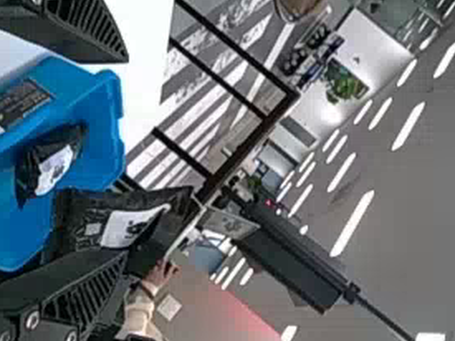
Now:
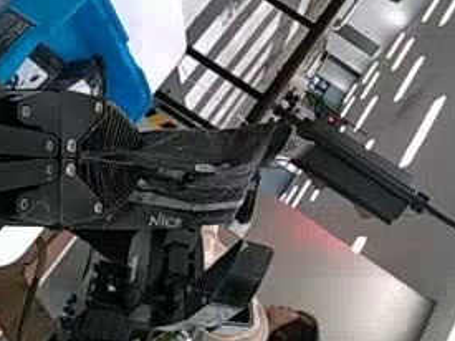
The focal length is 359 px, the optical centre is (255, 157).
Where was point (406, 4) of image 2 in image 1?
[341, 106]
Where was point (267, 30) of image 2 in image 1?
[216, 111]
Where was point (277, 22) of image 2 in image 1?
[226, 105]
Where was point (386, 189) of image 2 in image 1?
[321, 277]
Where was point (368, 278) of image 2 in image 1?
out of view
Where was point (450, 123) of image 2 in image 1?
[377, 217]
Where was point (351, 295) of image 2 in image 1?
out of view
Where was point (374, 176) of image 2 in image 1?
[311, 263]
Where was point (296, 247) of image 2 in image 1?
[227, 334]
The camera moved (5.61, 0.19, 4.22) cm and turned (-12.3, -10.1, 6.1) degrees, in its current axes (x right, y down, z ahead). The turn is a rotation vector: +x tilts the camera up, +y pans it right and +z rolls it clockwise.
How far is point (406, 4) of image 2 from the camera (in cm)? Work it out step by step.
Match in image 1: (341, 106)
Lens distortion: small
Corrected for the turn = (341, 106) rotated by (12.3, 10.1, -6.1) degrees = (408, 4)
Disparity in x = 408 − 406 = 2 px, too small to triangulate
Depth ≈ 843.1 cm
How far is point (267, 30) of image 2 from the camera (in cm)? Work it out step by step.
Match in image 1: (216, 111)
Lens distortion: small
Corrected for the turn = (216, 111) rotated by (12.3, 10.1, -6.1) degrees = (270, 31)
Disparity in x = 270 − 267 = 3 px, too small to triangulate
Depth ≈ 508.9 cm
